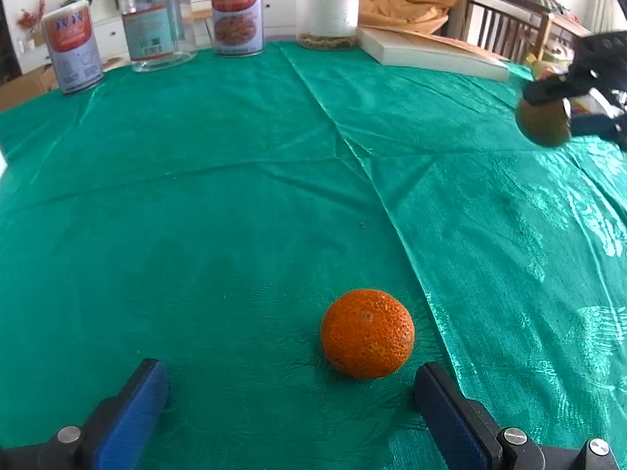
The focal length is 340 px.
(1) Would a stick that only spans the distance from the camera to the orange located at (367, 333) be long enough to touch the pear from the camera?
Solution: No.
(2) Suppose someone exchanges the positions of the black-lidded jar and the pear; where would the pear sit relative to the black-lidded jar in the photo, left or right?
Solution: Left.
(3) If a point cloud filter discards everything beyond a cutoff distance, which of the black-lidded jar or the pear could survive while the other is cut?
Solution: The pear.
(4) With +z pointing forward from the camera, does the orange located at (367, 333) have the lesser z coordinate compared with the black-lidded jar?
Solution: Yes.
